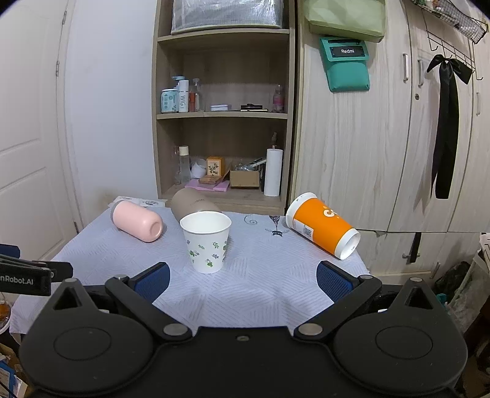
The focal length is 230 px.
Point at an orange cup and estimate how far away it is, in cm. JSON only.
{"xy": [308, 216], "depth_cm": 41.6}
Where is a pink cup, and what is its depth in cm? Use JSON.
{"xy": [141, 223], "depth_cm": 39.4}
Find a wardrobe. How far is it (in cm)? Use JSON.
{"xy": [364, 148], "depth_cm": 63.5}
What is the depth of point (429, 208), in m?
0.68
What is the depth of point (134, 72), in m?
0.97
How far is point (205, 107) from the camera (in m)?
0.96
